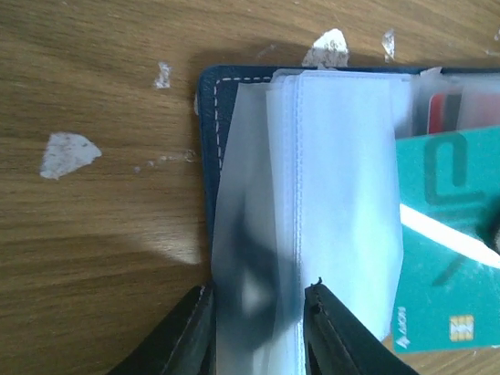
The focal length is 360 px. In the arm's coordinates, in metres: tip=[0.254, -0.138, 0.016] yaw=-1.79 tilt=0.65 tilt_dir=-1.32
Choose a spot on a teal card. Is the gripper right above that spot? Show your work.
Teal card: at (456, 302)
Spot straight below the gripper: (258, 307)
Gap right in the picture: about 0.076 m
Gap up in the picture: about -0.016 m
Picture right, in the arm's axes = (cos(yaw), sin(yaw)) = (cos(-1.79), sin(-1.79)) = (-0.217, -0.976)
Picture up, in the arm's axes = (-sin(yaw), cos(yaw)) = (0.976, -0.217)
Move = gap right * picture right + gap up * picture up = 0.076 * (-0.217, -0.976) + (-0.016) * (0.976, -0.217) = (-0.032, -0.071) m
New position = tip + move = (0.254, -0.138) + (-0.032, -0.071) = (0.222, -0.209) m
Length of the move = sqrt((-0.032)^2 + (-0.071)^2) = 0.078 m
Lined up (within 0.02 m)? 0.078 >= 0.02, so no
